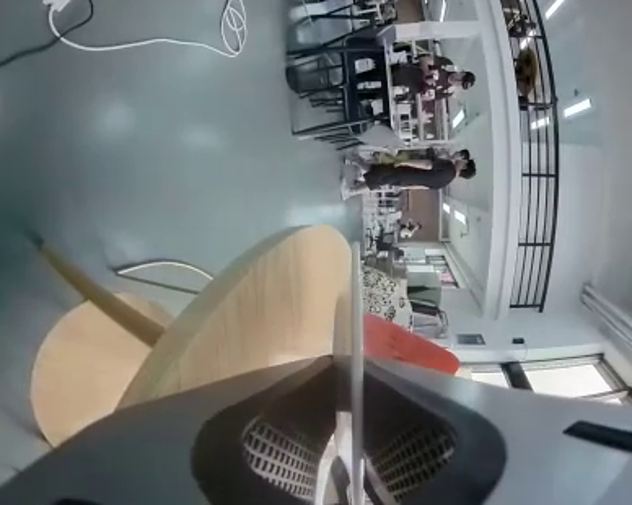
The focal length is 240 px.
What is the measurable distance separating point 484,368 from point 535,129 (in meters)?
4.007

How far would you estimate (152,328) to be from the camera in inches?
11.75

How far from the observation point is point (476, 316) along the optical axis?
12.124 ft

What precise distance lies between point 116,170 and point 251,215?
0.727 meters

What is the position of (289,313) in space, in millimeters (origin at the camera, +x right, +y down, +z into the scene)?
(-18, 40, 158)

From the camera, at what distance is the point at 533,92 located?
2.746 metres

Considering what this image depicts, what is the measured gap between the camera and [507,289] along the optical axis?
3.442m

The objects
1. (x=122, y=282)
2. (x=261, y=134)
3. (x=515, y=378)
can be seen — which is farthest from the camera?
(x=515, y=378)

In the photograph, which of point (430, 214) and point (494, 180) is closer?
point (494, 180)

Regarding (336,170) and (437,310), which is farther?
(437,310)

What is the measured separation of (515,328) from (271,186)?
426.8 centimetres

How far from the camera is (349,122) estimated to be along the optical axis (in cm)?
151.4

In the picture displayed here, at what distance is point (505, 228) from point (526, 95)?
242.4 cm

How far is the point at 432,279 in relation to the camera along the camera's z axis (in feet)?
14.222

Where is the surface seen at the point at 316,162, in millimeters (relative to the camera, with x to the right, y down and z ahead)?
(-2, -835, 2183)

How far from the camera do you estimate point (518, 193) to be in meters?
3.071

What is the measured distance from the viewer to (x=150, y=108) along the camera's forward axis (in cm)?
66.4

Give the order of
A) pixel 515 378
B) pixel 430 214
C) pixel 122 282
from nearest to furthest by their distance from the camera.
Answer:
pixel 122 282 → pixel 515 378 → pixel 430 214

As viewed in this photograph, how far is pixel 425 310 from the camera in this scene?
11.493ft

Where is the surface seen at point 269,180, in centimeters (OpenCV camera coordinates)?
(-28.4, -43.3, 143.7)

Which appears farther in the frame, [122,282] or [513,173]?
[513,173]

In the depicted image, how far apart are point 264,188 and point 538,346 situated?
4.267 meters

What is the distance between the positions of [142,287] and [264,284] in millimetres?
782
